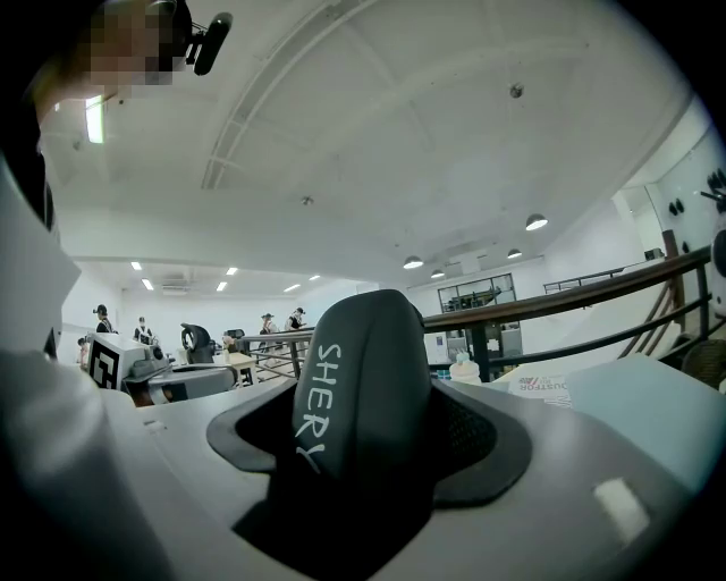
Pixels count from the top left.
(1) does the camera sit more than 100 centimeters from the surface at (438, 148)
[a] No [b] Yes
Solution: b
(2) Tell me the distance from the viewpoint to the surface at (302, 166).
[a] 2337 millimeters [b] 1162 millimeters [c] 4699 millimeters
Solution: a
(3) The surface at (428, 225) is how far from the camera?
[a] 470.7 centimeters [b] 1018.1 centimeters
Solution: a
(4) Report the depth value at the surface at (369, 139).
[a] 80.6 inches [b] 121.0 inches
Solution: a
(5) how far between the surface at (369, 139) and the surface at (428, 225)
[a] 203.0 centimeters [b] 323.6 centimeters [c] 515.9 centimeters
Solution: b
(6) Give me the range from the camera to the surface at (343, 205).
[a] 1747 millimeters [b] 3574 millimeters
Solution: b
